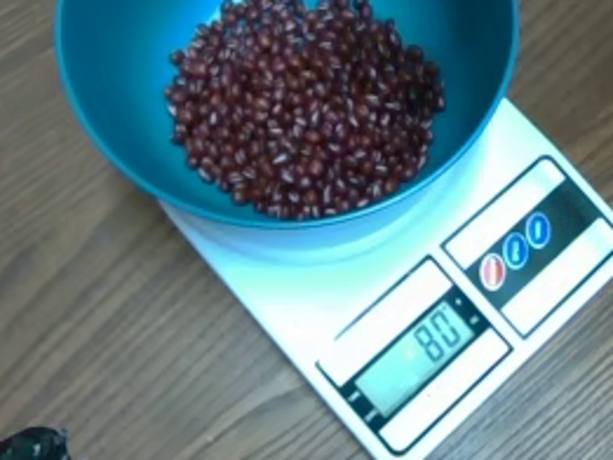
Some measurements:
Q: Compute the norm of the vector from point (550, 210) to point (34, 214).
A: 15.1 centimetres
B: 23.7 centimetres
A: B
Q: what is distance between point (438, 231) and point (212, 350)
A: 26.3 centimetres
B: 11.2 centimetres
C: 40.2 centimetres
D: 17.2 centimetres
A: B
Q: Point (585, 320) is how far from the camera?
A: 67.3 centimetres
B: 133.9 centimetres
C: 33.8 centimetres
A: C
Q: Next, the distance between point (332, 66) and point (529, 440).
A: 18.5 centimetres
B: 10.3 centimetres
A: A
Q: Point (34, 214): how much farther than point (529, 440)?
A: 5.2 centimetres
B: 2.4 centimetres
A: A
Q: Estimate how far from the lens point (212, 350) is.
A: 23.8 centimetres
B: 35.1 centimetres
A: B
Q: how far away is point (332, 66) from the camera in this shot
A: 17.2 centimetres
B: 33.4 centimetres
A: B
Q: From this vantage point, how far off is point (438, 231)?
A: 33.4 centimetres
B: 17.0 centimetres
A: A
